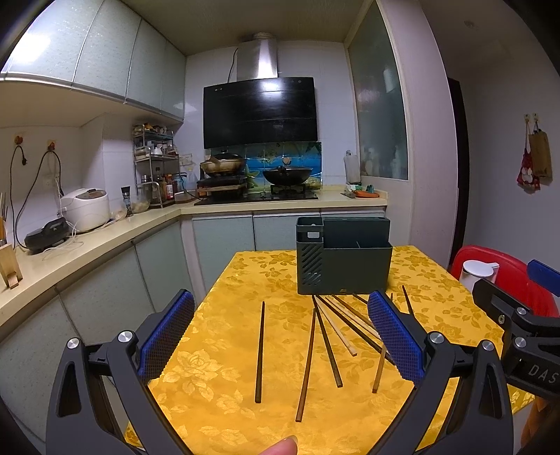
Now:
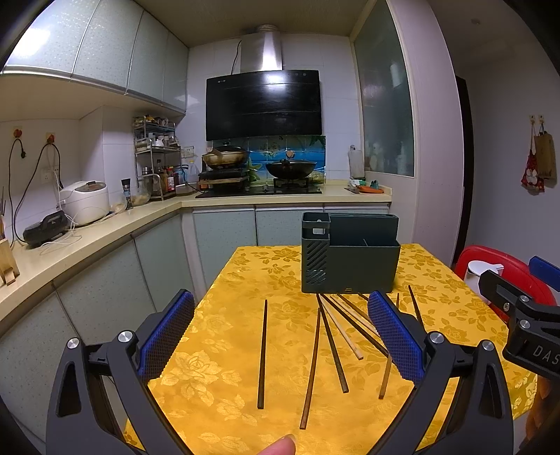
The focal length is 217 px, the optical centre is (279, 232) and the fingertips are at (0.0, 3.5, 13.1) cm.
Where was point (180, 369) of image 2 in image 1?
[181, 367]
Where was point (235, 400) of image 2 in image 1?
[234, 395]
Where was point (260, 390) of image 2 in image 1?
[257, 385]
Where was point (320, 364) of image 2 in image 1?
[315, 361]
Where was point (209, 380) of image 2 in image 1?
[209, 377]
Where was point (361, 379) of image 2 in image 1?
[356, 374]
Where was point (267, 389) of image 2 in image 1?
[265, 384]
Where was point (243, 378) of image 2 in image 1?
[242, 374]
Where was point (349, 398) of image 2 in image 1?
[345, 392]
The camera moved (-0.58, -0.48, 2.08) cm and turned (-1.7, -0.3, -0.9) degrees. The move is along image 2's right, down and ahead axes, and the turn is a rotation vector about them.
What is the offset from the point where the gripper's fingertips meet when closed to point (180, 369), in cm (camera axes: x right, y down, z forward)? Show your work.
In image 1: (181, 367)
Lens distortion: too large to triangulate
Depth by eye ≈ 25.3 cm
Right of the camera ≈ -15.0 cm
Down from the camera ≈ 20.8 cm
Offset = (right, down, depth) - fingertips = (-15.0, 20.8, 25.3) - (0.0, 3.5, 13.1) = (-15.0, 17.3, 12.2) cm
Between the fingers? no
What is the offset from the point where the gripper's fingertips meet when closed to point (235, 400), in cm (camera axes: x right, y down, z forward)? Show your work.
In image 1: (234, 395)
Lens distortion: too large to triangulate
Depth by eye ≈ 21.3 cm
Right of the camera ≈ -5.6 cm
Down from the camera ≈ 21.7 cm
Offset = (right, down, depth) - fingertips = (-5.6, 21.7, 21.3) - (0.0, 3.5, 13.1) = (-5.6, 18.2, 8.2) cm
Between the fingers? no
